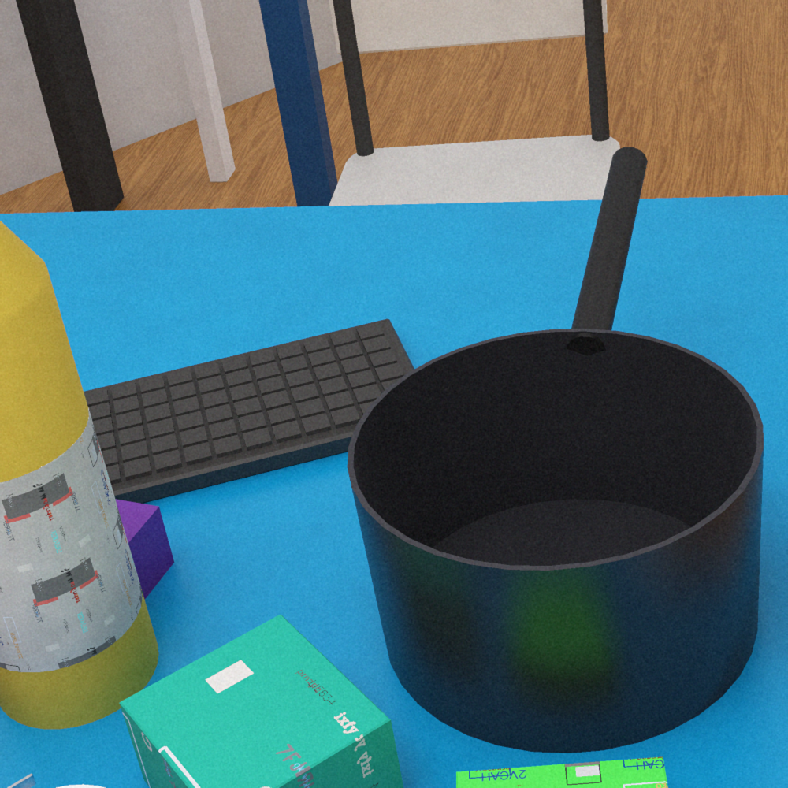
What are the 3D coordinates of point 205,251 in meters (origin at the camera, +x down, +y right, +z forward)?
(-0.114, -0.151, 1.202)

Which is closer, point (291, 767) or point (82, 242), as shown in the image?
point (291, 767)

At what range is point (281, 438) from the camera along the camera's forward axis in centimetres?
93.4

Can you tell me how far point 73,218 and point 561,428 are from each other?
606mm

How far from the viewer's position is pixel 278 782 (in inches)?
25.41

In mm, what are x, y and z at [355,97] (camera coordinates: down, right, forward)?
(-470, -60, 2379)

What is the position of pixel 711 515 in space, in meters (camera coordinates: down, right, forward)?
(0.054, 0.139, 0.660)

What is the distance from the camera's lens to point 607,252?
0.85 m

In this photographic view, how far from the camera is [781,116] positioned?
3443mm

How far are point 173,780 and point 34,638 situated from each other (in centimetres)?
11.4

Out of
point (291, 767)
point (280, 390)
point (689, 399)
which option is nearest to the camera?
point (291, 767)

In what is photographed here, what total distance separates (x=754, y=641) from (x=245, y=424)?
355 millimetres

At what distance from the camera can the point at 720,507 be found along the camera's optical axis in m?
0.66

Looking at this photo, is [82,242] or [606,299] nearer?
[606,299]

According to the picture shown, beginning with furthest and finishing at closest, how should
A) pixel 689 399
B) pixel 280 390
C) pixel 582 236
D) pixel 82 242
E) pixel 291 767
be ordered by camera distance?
1. pixel 82 242
2. pixel 582 236
3. pixel 280 390
4. pixel 689 399
5. pixel 291 767

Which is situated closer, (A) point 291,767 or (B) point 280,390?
(A) point 291,767

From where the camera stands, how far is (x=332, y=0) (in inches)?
90.90

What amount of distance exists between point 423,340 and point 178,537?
24.5 cm

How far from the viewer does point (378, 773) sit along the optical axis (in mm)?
678

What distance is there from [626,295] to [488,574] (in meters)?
0.45

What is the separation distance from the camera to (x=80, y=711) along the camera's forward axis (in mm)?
764

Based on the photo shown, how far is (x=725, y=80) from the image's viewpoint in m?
3.66

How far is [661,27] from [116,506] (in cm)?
351.8
